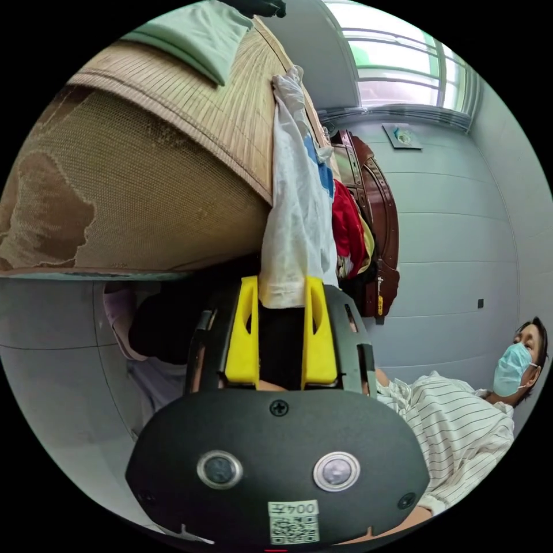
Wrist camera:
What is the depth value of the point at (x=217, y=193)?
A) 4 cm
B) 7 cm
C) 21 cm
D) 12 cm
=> D
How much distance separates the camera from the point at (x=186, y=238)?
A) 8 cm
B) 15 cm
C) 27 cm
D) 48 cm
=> B
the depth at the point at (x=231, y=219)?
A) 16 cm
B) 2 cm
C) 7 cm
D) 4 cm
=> A
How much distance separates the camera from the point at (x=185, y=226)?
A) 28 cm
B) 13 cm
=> B
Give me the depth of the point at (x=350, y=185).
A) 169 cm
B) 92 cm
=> A
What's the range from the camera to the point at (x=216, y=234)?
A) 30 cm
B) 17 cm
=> B
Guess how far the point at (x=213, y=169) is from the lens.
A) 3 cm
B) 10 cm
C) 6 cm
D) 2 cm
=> B
